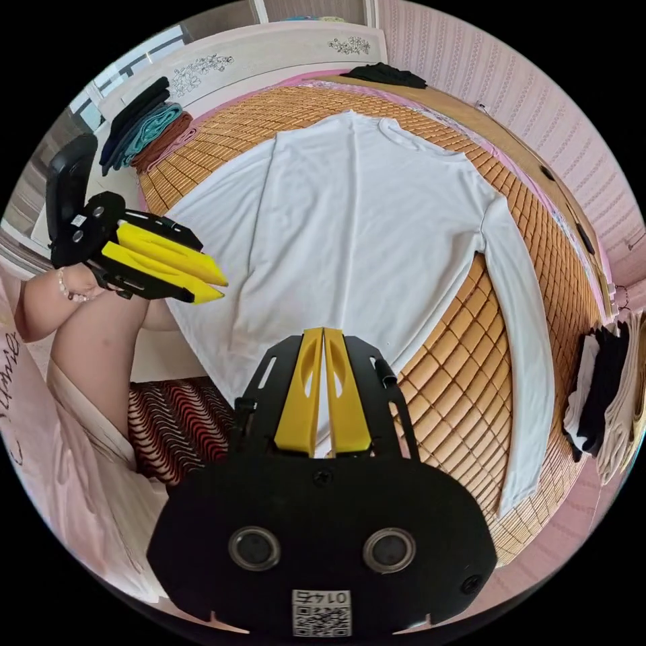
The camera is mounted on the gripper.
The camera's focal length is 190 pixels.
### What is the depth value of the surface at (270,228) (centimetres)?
24.5 cm

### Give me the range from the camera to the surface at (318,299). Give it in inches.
8.8 in

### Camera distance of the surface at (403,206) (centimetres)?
24.8 cm

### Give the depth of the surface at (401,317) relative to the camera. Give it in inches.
8.4 in

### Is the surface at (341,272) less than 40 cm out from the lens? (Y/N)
Y

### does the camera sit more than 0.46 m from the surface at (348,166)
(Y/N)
N

